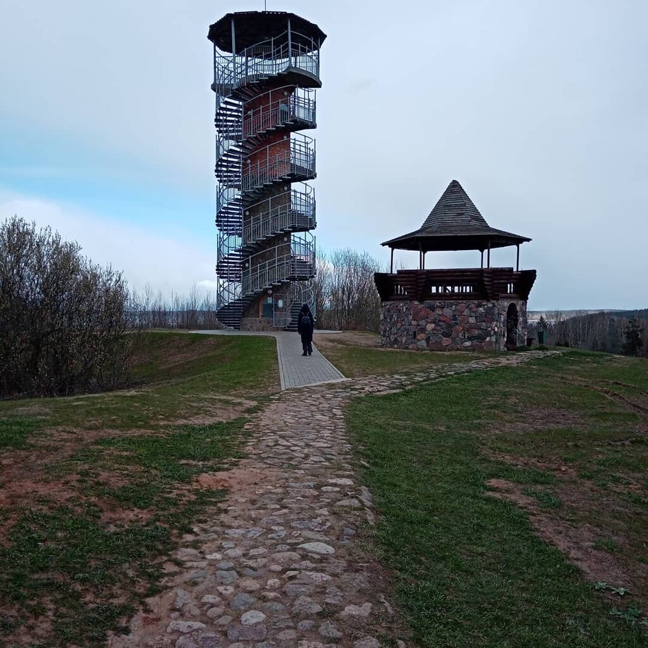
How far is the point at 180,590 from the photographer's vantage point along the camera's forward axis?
374 centimetres

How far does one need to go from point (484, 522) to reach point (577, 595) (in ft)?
4.20

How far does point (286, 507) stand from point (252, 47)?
29.7 m

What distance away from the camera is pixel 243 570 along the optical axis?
13.2ft

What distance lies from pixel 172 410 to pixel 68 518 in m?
4.49

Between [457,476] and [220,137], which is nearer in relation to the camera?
[457,476]

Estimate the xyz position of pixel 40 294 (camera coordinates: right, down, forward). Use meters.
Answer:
(-8.54, -0.89, 17.72)

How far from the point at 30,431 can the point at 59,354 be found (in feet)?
41.4

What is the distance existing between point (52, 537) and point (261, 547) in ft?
4.82

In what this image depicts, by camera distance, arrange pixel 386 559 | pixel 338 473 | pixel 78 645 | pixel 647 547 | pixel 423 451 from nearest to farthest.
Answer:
pixel 78 645 → pixel 386 559 → pixel 647 547 → pixel 338 473 → pixel 423 451

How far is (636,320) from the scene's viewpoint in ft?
196

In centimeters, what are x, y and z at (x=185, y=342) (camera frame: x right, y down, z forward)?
(-661, 89, 2802)

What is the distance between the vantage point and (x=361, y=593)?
3781 millimetres

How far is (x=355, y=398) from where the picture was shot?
37.7ft

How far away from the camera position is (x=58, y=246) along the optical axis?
1809 centimetres

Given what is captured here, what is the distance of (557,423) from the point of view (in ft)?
34.4

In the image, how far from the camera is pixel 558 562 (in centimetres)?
473

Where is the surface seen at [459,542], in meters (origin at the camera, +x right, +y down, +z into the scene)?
(1.13, 1.81, 4.89)

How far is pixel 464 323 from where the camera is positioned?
21.8 meters

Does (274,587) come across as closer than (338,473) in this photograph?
Yes

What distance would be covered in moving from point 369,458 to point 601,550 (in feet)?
9.05

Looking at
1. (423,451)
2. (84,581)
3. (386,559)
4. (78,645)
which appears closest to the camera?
(78,645)

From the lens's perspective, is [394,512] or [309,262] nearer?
[394,512]
